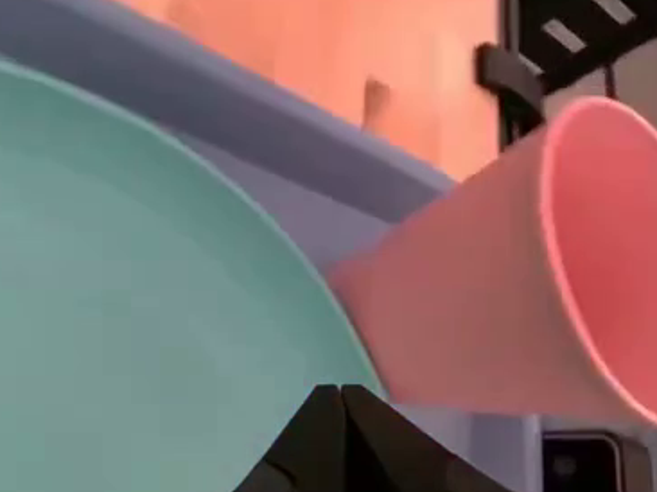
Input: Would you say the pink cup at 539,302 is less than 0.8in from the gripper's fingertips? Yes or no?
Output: no
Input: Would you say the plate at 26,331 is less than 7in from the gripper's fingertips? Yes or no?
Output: yes
